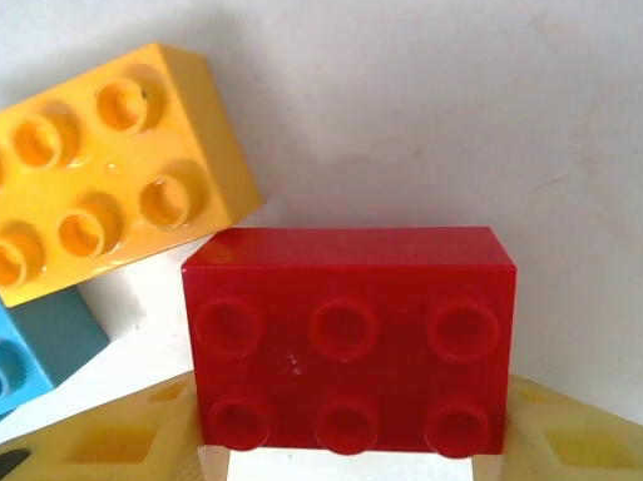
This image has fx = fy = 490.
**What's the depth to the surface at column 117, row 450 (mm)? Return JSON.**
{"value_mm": 76}

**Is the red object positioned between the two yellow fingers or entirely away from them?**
Between the two fingers

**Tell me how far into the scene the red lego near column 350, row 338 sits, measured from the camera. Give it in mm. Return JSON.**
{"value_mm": 72}

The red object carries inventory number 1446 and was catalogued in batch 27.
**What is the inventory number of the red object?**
The inventory number of the red object is 1446.

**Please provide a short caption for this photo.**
Colourful toy bricks on a pale surface

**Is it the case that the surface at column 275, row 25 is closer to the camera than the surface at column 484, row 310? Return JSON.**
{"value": false}

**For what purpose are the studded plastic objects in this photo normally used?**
They are normally joined together to build toy structures.

